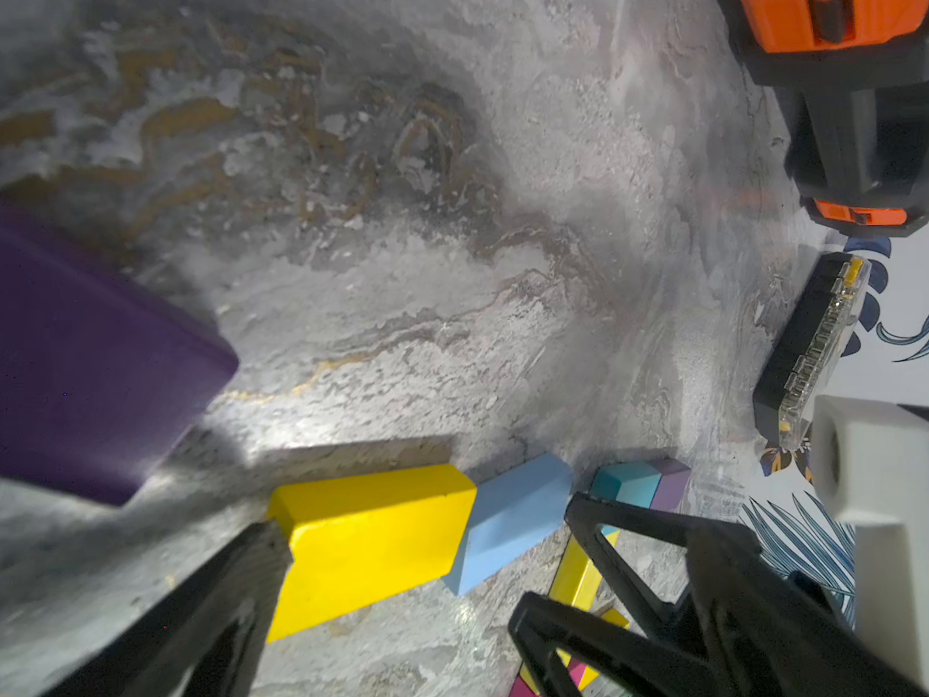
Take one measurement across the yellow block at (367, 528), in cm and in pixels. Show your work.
Real span ~ 3.6 cm
Edges: (360, 475), (377, 601)
Apparent span = sqrt((377 - 360)**2 + (601 - 475)**2) = 127 px
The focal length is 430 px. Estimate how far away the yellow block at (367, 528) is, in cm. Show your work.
Depth = focal length * real span / apparent span = 430 * 3.6 / 127 = 12.2 cm
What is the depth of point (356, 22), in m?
0.09
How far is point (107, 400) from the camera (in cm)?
6.7
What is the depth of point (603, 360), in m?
0.20
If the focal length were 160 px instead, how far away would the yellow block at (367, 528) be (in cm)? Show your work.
Depth = focal length * real span / apparent span = 160 * 3.6 / 127 = 4.5 cm
